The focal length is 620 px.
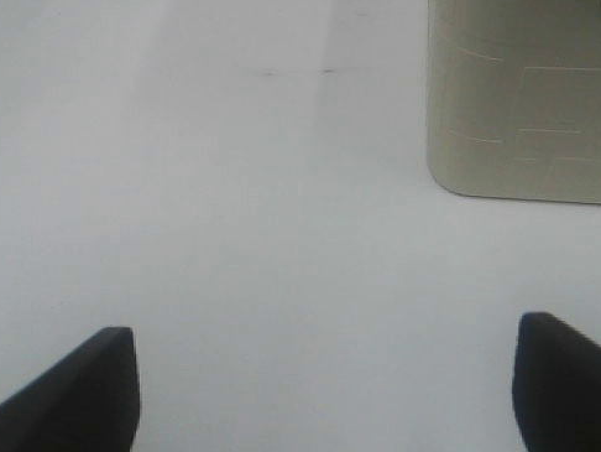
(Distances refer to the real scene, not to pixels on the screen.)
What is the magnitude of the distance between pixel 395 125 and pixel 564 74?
16.9cm

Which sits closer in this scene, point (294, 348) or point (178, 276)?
point (294, 348)

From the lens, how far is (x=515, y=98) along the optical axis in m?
0.352

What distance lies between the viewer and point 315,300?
0.401m

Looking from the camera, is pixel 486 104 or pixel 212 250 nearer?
pixel 486 104

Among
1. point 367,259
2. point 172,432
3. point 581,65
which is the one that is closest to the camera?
point 581,65

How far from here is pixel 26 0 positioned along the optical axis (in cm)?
61.5

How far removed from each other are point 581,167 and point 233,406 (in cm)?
26.4

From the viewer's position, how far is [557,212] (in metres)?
0.430

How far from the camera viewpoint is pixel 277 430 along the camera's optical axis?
1.162ft

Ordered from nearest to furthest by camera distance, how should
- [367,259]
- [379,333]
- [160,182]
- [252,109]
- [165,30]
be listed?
[379,333]
[367,259]
[160,182]
[252,109]
[165,30]

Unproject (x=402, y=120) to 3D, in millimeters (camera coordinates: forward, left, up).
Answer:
(490, -82, 84)

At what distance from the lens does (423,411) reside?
35.5cm

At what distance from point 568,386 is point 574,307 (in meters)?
0.317

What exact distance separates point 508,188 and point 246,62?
10.03 inches

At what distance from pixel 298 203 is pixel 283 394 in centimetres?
14.1

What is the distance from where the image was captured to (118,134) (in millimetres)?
498

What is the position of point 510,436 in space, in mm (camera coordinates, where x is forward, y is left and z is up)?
(344, -115, -115)

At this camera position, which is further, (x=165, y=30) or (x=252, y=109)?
(x=165, y=30)

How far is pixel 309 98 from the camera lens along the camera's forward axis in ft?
1.678

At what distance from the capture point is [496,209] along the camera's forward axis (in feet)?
1.422

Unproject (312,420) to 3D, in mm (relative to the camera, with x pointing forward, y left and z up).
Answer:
(356, -7, -110)

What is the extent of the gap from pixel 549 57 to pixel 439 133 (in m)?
0.098
